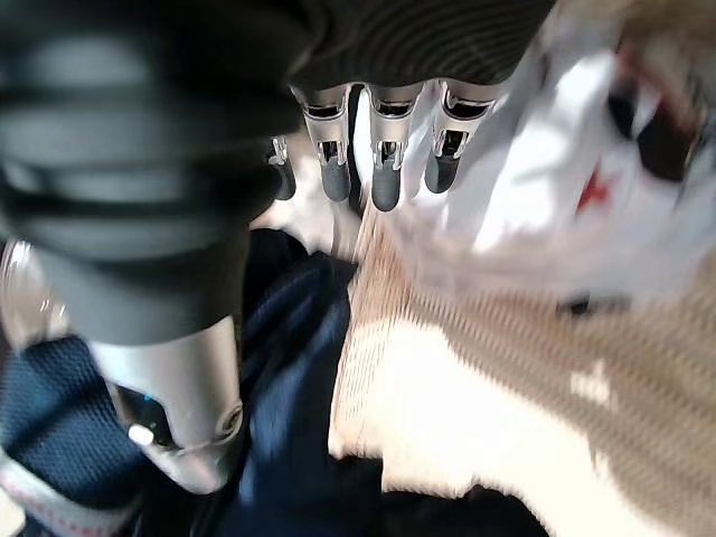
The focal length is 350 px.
* **distance from camera to the point at (119, 380):** 0.068 m.
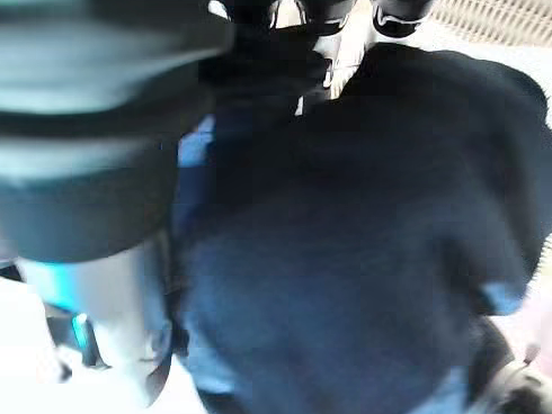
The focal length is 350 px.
* **distance from camera to the point at (114, 60):** 0.047 m.
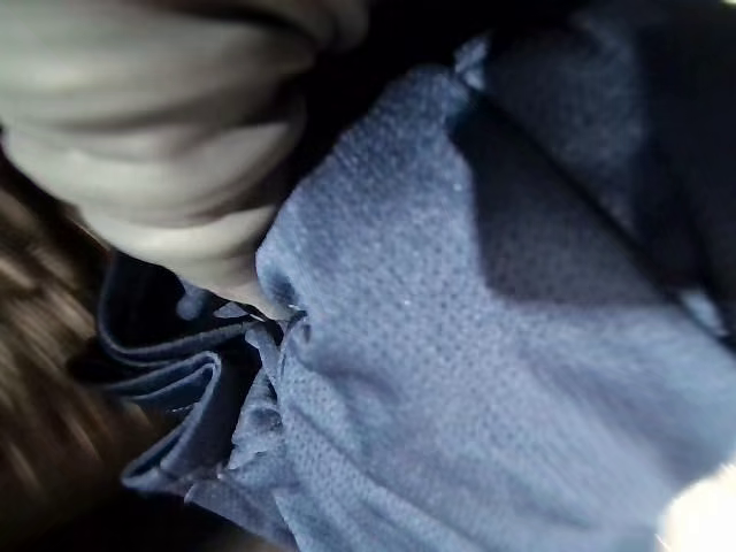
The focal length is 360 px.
* **distance from camera to the point at (664, 459):** 0.060 m.
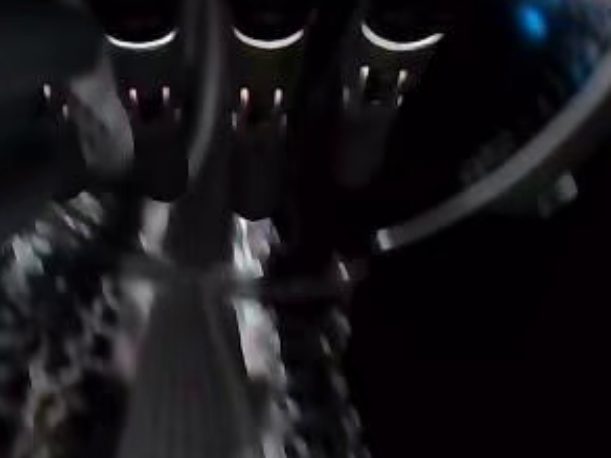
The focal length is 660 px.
* **distance from camera to the point at (34, 65):** 0.054 m.
